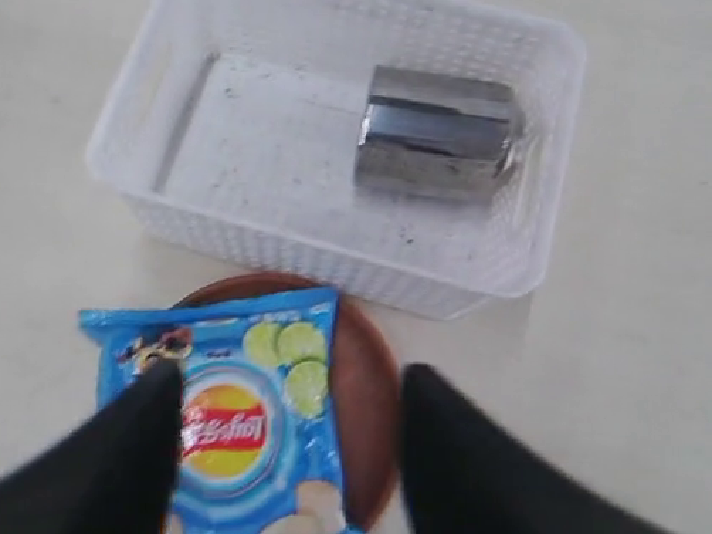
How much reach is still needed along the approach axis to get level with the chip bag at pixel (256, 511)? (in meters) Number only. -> 0.149
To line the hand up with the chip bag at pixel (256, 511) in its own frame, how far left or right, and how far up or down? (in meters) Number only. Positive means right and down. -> -0.007, 0.150
